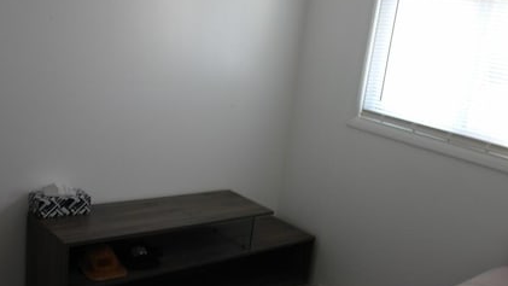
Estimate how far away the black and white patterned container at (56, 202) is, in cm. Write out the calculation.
Edges: (28, 205), (92, 203)
True size ≈ 27.6 cm
Size in pixels = sqrt((92 - 28)^2 + (205 - 203)^2) = 64 px
Focal length ≈ 530 px
Depth = focal length * true size / size in pixels = 530 * 27.6 / 64 = 228.6 cm
